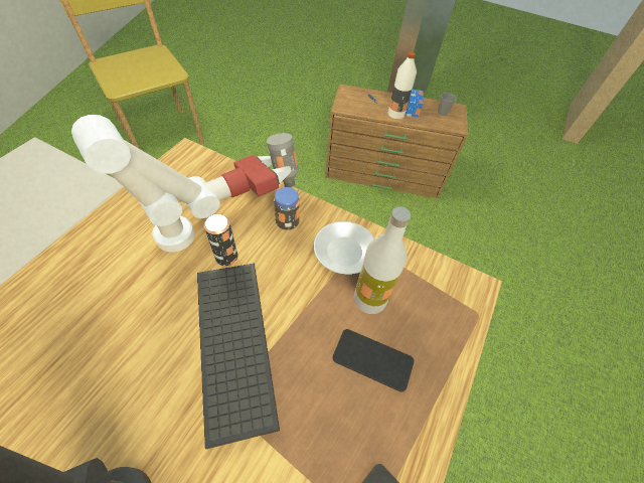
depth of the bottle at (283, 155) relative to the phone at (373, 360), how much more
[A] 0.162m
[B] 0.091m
[A]
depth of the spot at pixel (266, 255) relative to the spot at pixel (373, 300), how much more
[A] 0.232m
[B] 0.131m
[B]
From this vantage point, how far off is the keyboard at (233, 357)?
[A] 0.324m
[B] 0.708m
[B]
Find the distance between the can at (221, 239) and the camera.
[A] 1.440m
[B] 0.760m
[B]
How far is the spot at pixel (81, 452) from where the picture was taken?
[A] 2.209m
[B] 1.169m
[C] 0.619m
[C]
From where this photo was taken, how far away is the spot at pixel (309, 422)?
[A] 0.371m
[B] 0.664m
[B]
